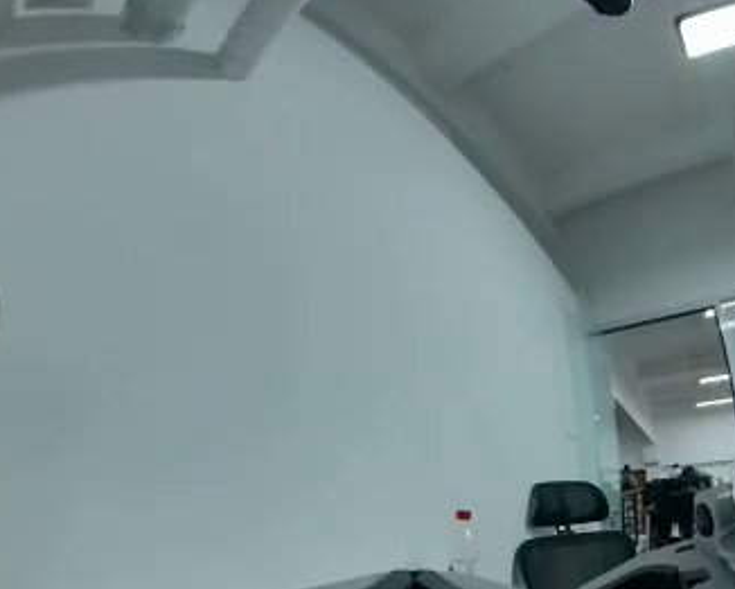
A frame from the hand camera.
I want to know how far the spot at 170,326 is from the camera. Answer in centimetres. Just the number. 49.8
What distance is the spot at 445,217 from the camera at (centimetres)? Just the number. 122.2
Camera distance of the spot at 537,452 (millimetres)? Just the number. 1151
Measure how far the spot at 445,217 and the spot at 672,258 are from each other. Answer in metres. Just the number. 2.271
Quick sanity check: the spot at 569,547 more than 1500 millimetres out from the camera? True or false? False.
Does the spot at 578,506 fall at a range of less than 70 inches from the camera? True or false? True.
